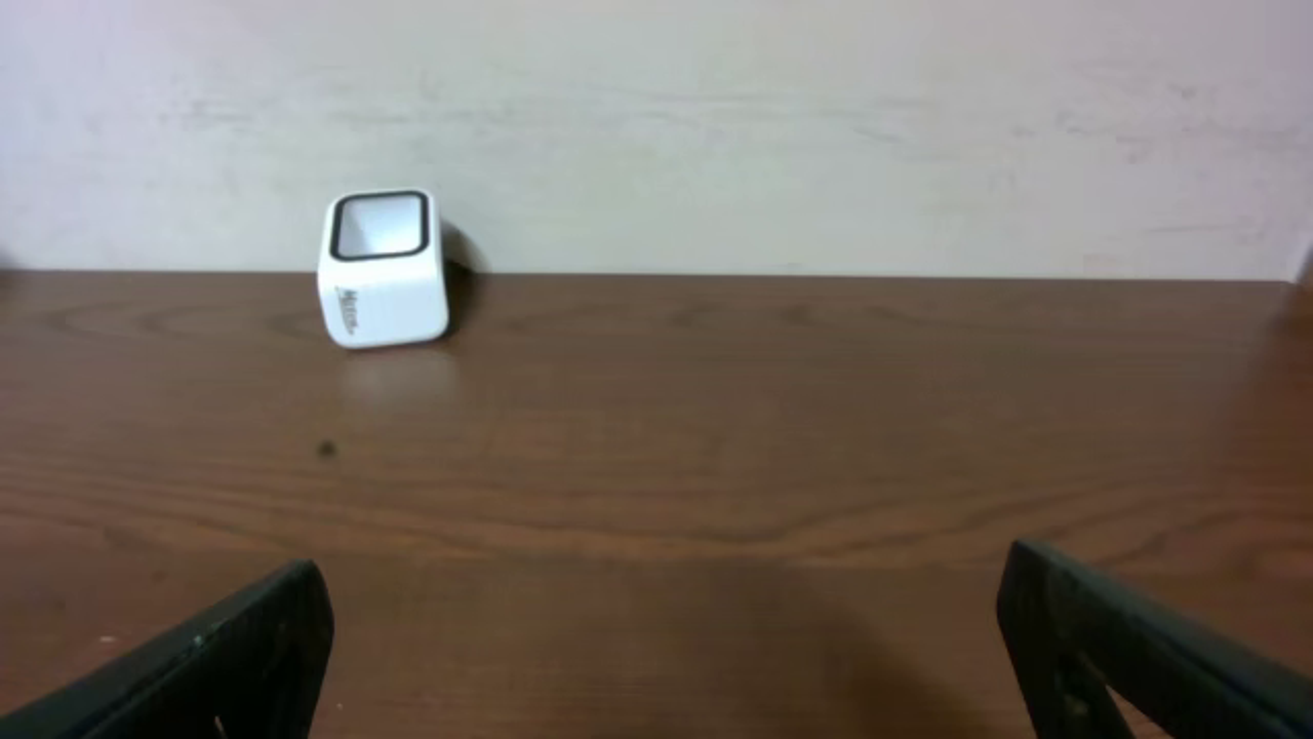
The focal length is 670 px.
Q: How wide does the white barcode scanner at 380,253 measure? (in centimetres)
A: 8.4 cm.
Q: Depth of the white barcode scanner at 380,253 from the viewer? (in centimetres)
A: 47.9 cm.
